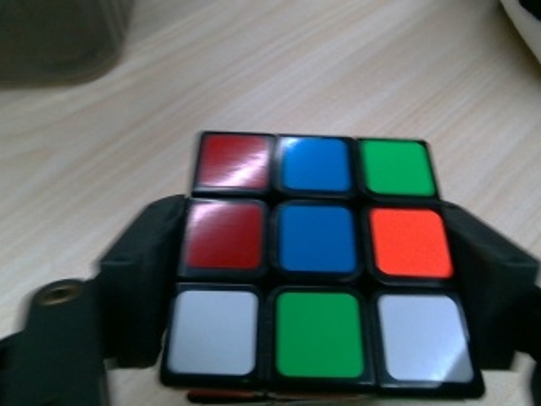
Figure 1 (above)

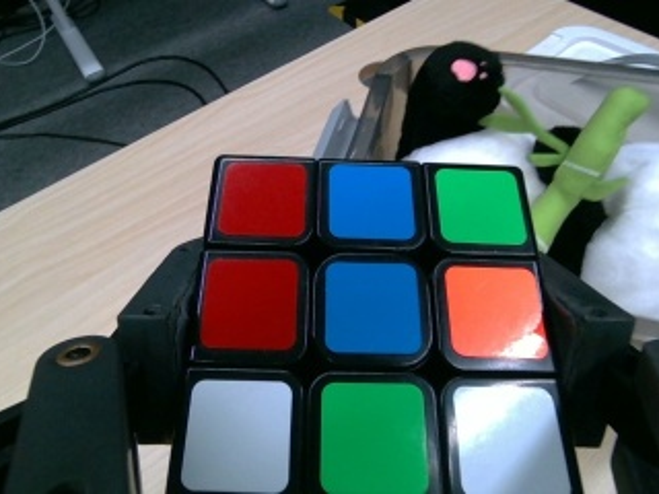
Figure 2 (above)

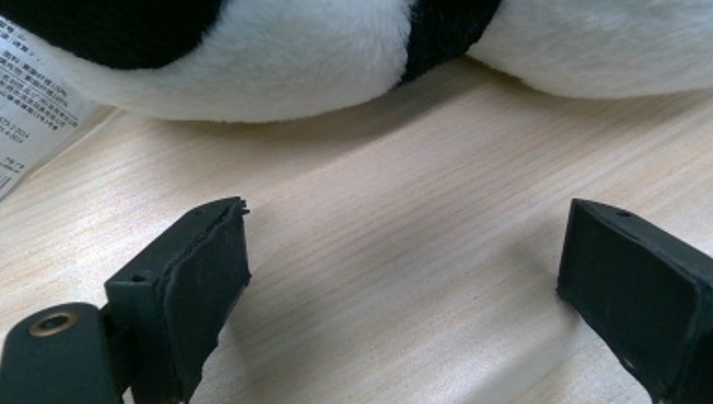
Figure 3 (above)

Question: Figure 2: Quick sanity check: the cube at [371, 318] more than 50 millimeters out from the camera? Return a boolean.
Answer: True

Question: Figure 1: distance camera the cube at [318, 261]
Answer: ~75 millimeters

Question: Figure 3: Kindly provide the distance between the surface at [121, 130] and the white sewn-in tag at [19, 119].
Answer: ~24 millimeters

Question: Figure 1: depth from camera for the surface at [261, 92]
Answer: ~175 millimeters

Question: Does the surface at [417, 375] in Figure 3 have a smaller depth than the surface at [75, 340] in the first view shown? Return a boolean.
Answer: False

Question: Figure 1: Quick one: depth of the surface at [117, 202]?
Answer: ~144 millimeters

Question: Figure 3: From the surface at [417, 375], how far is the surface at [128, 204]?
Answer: ~91 millimeters

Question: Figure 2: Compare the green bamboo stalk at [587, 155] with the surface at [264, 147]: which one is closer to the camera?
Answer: The green bamboo stalk at [587, 155]

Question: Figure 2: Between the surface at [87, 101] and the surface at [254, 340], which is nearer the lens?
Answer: The surface at [254, 340]

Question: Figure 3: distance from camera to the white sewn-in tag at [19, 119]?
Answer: ~113 millimeters

